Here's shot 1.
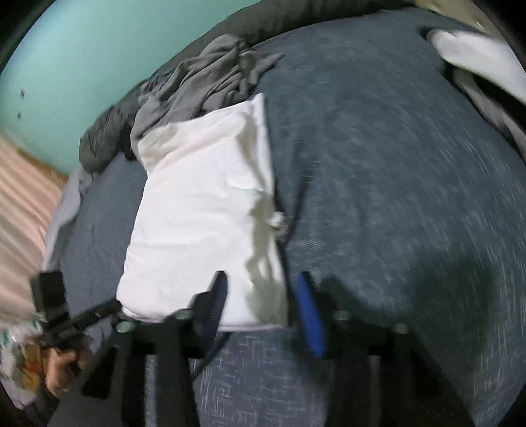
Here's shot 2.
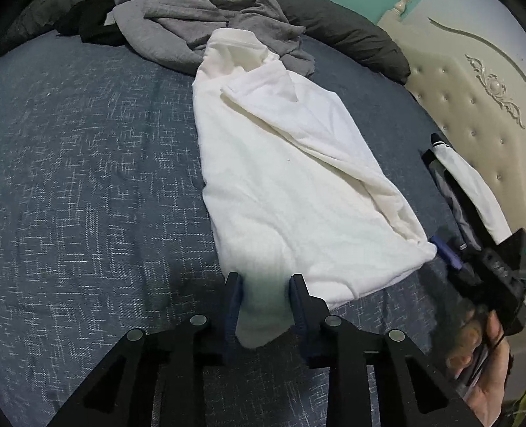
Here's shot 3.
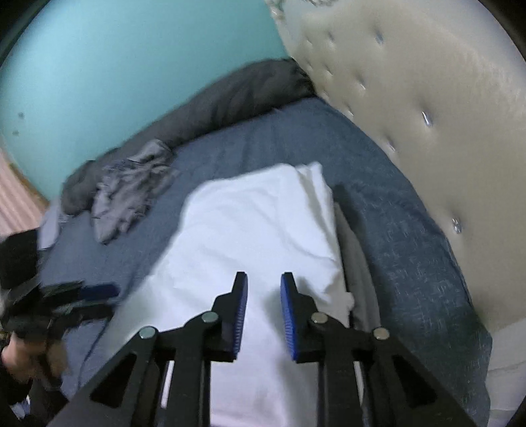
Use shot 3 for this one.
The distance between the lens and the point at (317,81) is 23.4 in.
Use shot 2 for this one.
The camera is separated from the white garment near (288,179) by 6.9 in.
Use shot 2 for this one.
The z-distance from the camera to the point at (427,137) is 20.2 in.
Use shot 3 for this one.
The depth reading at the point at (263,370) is 4.0 in.
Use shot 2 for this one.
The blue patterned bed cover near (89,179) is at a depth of 5.0 in.
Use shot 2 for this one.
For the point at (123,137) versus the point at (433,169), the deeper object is the point at (433,169).
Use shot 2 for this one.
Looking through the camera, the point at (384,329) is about 6.6 in away.
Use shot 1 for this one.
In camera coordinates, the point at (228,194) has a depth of 7.8 in.
